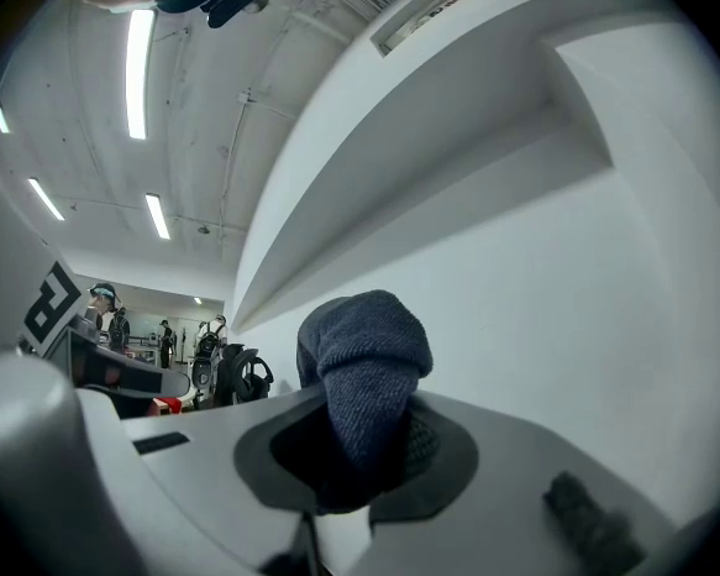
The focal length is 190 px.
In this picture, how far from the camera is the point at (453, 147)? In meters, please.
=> I'd estimate 0.262 m.
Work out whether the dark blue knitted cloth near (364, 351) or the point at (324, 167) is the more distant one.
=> The point at (324, 167) is deeper.
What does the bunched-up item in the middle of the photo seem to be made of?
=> Soft textured fabric
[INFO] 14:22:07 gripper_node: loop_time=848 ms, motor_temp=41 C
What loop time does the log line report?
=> 848 ms
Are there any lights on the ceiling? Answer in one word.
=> Yes
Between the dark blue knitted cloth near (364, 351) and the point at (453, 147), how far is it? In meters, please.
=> It's about 0.368 m.
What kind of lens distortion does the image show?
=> Wide-angle fisheye distortion
